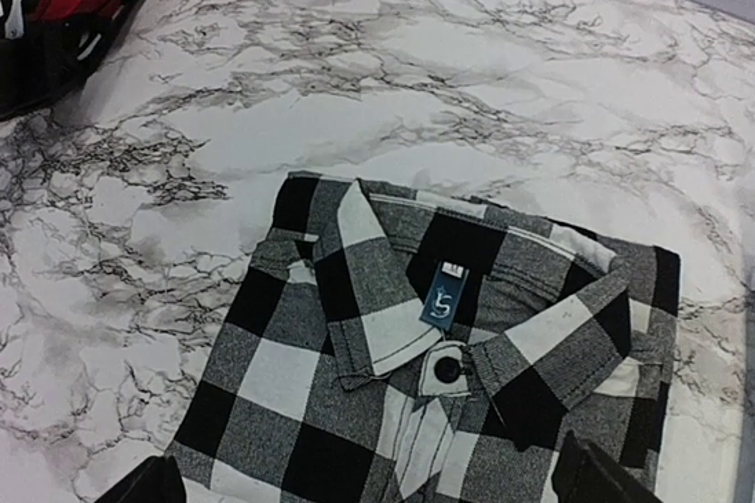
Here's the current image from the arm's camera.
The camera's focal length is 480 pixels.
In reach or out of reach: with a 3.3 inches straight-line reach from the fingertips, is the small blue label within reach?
Nope.
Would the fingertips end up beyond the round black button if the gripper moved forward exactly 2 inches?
Nope.
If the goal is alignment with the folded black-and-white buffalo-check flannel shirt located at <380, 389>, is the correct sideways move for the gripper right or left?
Right.
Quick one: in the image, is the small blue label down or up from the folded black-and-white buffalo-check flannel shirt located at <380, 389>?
Up.
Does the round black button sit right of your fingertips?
Yep.
